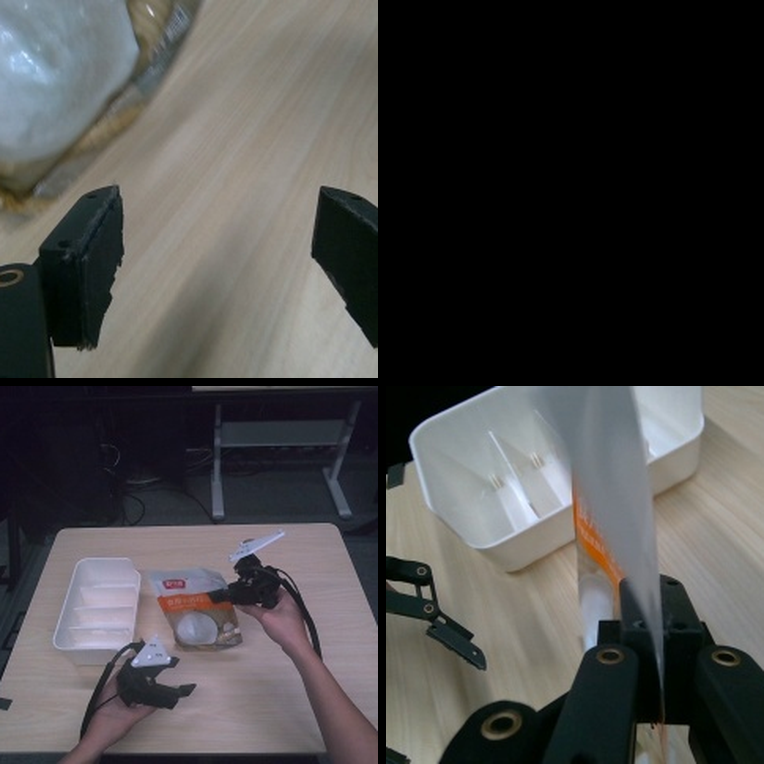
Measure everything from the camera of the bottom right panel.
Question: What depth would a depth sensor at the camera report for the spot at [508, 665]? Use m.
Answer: approx. 0.272 m

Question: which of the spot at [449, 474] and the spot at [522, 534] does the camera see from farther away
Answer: the spot at [449, 474]

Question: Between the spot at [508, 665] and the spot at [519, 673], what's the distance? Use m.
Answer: approx. 0.012 m

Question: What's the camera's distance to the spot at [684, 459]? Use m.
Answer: approx. 0.289 m

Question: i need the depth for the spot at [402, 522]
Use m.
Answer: approx. 0.412 m

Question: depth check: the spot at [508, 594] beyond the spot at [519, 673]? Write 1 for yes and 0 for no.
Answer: 1

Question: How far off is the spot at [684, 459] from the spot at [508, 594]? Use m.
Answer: approx. 0.195 m

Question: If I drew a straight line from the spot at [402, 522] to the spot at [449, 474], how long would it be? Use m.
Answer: approx. 0.105 m

